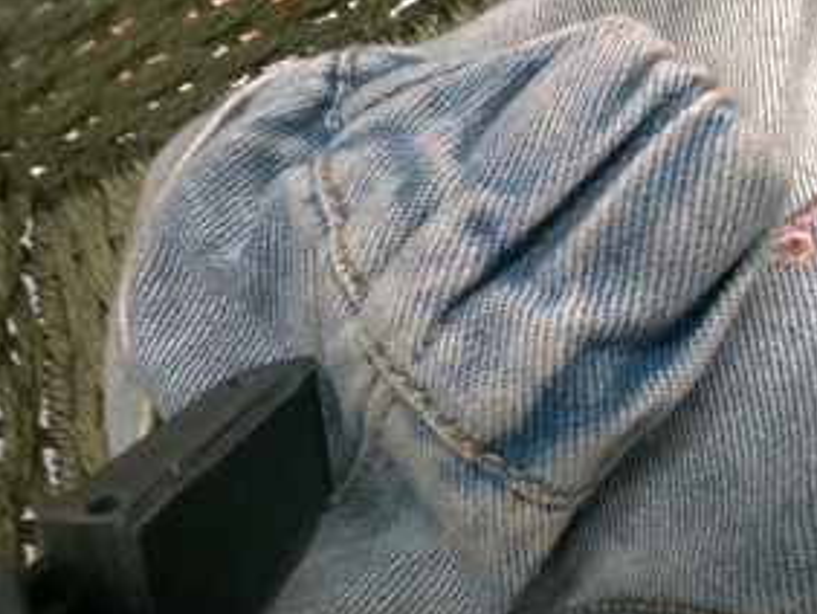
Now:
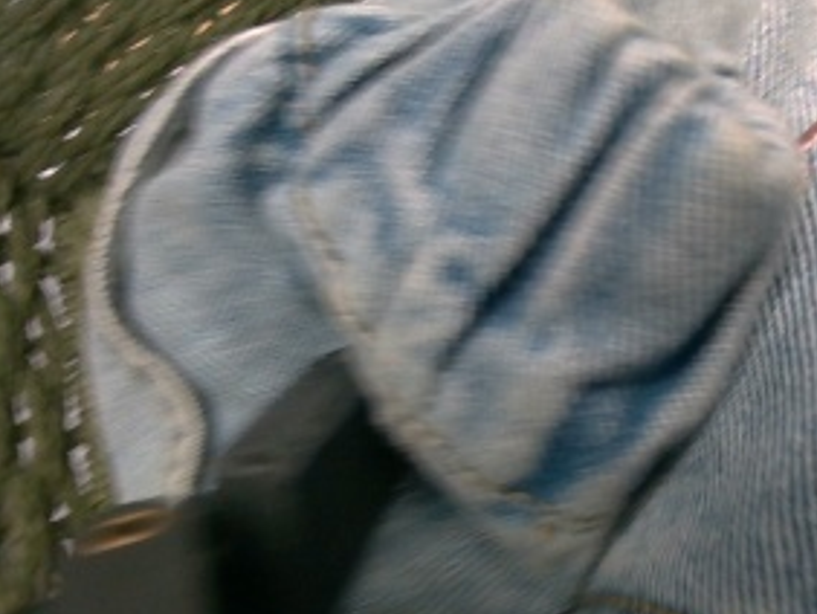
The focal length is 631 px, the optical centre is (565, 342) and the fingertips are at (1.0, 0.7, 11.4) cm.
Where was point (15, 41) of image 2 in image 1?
[34, 45]
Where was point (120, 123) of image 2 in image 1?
[122, 129]
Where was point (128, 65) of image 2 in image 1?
[141, 77]
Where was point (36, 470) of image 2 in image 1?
[6, 469]
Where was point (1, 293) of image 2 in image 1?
out of view
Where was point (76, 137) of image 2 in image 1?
[76, 139]
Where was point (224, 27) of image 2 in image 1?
[241, 53]
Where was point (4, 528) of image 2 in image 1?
out of view
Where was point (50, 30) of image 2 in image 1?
[71, 38]
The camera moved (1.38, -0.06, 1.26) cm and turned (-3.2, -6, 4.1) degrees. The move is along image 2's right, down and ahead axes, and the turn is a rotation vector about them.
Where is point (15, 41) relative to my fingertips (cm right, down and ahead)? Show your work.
Match in image 1: (34, 45)
Lens distortion: small
With the camera's turn undone = (34, 45) rotated by (3.2, 6, -4.1) degrees = (107, 61)
Disparity in x = 107 - 15 = 92 px
Pixels from centre = 107 - 565 = -458 px
Depth = (focal length * move right - pixels from centre * move ahead) / disparity = (631 * 1.38 - (-458) * 1.26) / 92 = (870.78 - (-577.08)) / 92 = 1447.86 / 92 = 15.7 cm
Right of the camera = (x - centre x) * depth / focal length = (15 - 565) * 15.7 / 631 = -13.7 cm
Down from the camera = (y - centre y) * depth / focal length = (41 - 342) * 15.7 / 631 = -7.5 cm
Offset = (right, down, depth) - fingertips = (-13.7, -7.5, 15.7) - (1.0, 0.7, 11.4) = (-14.7, -8.2, 4.3) cm
Between the fingers? no
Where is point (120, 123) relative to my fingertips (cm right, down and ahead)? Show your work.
Match in image 1: (122, 129)
Lens distortion: small
With the camera's turn undone = (122, 129) rotated by (3.2, 6, -4.1) degrees = (193, 133)
Disparity in x = 193 - 120 = 73 px
Pixels from centre = 193 - 565 = -372 px
Depth = (focal length * move right - pixels from centre * move ahead) / disparity = (631 * 1.38 - (-372) * 1.26) / 73 = (870.78 - (-468.72)) / 73 = 1339.5 / 73 = 18.3 cm
Right of the camera ≈ -13.0 cm
Down from the camera ≈ -6.5 cm
Offset = (right, down, depth) - fingertips = (-13.0, -6.5, 18.3) - (1.0, 0.7, 11.4) = (-14.0, -7.2, 6.9) cm
Between the fingers? no
